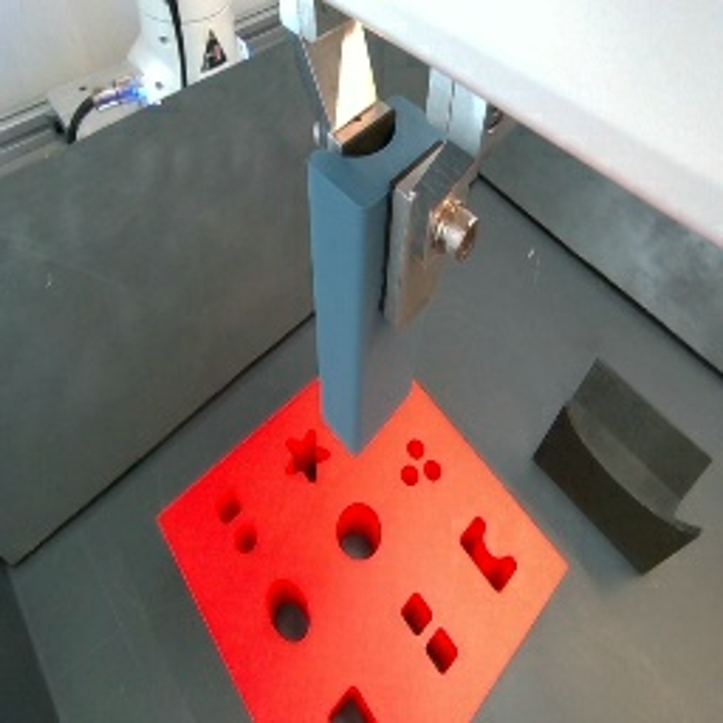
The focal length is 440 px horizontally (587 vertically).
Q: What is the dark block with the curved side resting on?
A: The grey surface
Q: Let me know the depth of the star cutout seen at (300, 450). Give it in cm. Roughly is fine.
A: Around 39 centimeters.
Q: Checking: how far is point (354, 439) from my camera right now? Give it in cm. Roughly is fine.
A: 19 centimeters, roughly.
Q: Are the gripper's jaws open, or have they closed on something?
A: The gripper is closed around a blue-grey block.
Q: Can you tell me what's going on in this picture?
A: A robot gripper holds a tall blue-grey block above a red board with variously shaped holes, with a dark curved block lying on the grey surface nearby.
